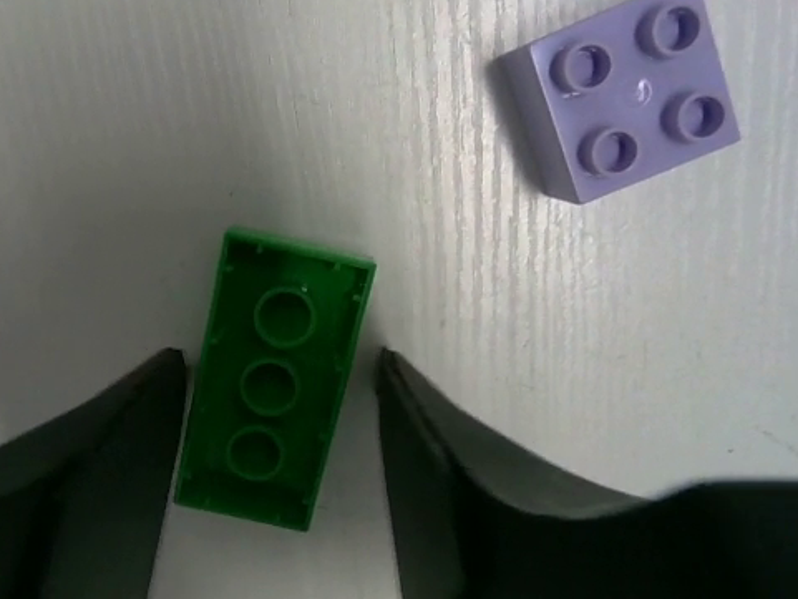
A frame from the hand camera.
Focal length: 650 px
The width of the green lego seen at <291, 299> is 31 millimeters.
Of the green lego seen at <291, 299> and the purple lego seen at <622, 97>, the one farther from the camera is the green lego.
